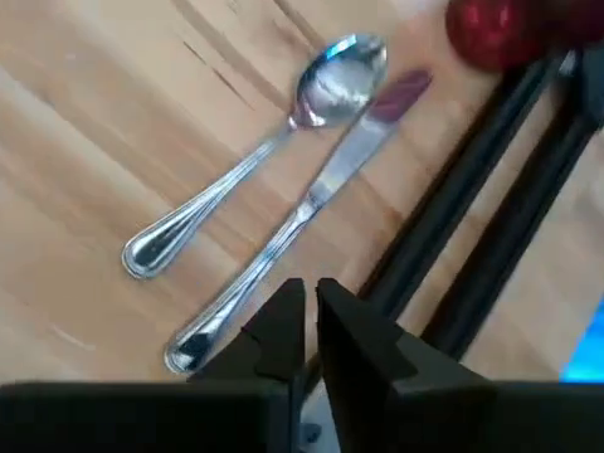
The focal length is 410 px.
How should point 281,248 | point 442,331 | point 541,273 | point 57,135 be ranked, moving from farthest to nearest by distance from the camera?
1. point 541,273
2. point 442,331
3. point 281,248
4. point 57,135

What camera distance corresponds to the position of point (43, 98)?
0.182 meters

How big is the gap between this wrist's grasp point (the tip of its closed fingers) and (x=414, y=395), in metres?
0.058

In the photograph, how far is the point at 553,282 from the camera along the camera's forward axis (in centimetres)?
31.7

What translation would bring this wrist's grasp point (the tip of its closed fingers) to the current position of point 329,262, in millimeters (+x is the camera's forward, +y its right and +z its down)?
(131, 12, 2)

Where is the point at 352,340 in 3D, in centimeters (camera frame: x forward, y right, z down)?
(7.4, 0.9, 2.0)

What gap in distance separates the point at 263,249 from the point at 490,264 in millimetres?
150

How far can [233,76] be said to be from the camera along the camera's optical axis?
0.220 m

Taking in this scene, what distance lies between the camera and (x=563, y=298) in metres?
0.320

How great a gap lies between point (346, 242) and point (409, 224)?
4.7 centimetres

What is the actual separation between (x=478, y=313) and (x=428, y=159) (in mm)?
106

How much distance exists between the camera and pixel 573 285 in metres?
0.326

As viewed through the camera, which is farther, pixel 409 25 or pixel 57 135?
pixel 409 25

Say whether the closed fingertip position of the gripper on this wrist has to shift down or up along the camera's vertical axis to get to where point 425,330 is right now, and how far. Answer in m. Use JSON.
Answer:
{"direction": "down", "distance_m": 0.048}

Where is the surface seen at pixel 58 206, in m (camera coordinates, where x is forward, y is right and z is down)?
(0.184, -0.115, -0.009)

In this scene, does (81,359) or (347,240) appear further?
(347,240)

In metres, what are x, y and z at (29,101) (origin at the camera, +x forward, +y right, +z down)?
(0.180, -0.127, -0.058)

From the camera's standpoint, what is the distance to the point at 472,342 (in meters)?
0.282

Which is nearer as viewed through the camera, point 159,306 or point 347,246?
point 159,306

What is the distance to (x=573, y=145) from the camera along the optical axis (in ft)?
1.007

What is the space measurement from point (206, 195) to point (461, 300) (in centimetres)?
17.4

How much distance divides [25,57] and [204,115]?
0.086 m

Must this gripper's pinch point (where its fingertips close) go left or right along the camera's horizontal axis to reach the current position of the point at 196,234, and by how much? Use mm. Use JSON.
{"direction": "left", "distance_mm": 59}

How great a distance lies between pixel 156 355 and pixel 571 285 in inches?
12.17

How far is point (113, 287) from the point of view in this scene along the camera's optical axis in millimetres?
192

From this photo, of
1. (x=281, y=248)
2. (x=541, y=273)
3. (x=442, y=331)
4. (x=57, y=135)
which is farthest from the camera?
(x=541, y=273)

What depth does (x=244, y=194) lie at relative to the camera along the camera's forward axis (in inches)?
8.70
